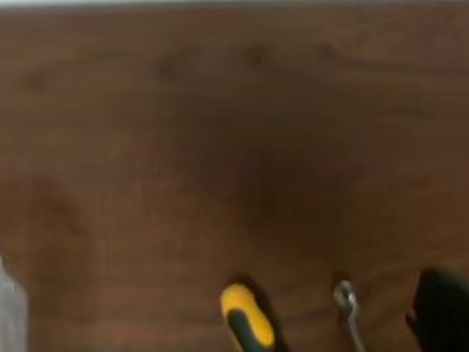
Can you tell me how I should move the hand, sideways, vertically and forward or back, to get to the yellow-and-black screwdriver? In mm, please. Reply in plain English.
Relative to the gripper's fingertips, the yellow-and-black screwdriver is positioned 45mm right, 188mm down and 161mm forward.
